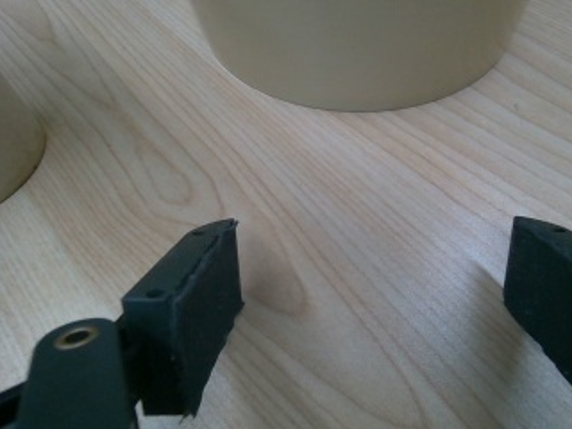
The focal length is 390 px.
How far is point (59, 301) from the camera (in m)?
0.104
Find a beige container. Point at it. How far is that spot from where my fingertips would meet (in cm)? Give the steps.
Where the fingertips would meet: at (369, 237), depth ≈ 11.2 cm
Beige container: at (333, 54), depth ≈ 11.8 cm
Forward = object depth - fingertip depth = 11.8 - 11.2 = 0.6 cm
Right of the fingertips ≈ -1.1 cm
Down from the fingertips ≈ -5.5 cm
Distance = √(forward² + right² + down²) = √(0.6² + (-1.1)² + (-5.5)²) = 5.6 cm
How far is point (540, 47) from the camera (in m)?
0.155
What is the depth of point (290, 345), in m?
0.098
